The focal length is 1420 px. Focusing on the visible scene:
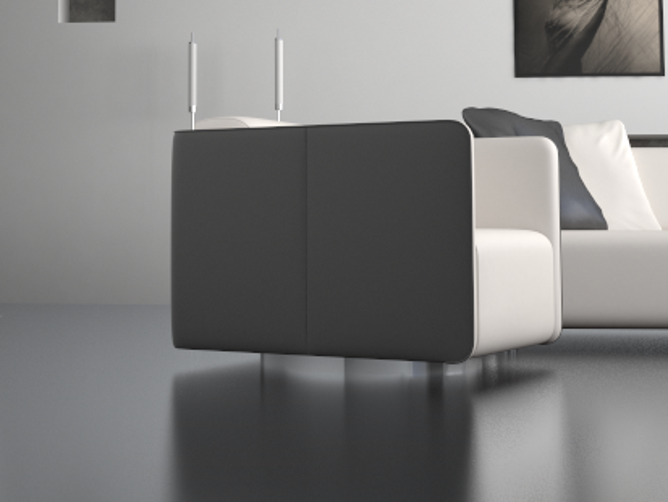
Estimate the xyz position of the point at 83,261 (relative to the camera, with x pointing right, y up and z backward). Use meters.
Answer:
(-1.31, -0.06, -7.42)

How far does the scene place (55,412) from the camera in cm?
296

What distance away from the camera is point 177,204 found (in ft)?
13.1

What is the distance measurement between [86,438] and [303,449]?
404 millimetres

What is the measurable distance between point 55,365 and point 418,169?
1173 mm

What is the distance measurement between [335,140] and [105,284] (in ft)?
12.6

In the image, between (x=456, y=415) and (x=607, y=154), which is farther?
(x=607, y=154)

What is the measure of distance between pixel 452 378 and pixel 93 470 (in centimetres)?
167

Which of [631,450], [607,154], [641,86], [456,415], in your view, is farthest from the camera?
[641,86]

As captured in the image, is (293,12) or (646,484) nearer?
(646,484)

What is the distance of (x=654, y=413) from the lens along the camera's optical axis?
3.09m

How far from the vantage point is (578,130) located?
5.52 meters

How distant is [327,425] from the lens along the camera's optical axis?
2.83 m

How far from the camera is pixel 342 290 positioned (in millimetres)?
3780

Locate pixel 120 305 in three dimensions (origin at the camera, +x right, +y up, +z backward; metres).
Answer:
(-1.10, -0.28, -7.32)

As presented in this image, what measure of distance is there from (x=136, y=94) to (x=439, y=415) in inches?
186

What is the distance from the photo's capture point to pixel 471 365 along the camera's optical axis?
4.01 meters

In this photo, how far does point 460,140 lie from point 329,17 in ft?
12.7

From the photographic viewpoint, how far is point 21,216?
742cm

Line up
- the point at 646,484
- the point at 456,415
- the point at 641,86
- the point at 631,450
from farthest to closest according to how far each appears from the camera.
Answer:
the point at 641,86, the point at 456,415, the point at 631,450, the point at 646,484

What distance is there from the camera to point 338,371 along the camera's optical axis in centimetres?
387

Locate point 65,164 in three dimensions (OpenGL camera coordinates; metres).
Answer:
(-1.41, 0.45, -7.41)

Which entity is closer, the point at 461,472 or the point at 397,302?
the point at 461,472
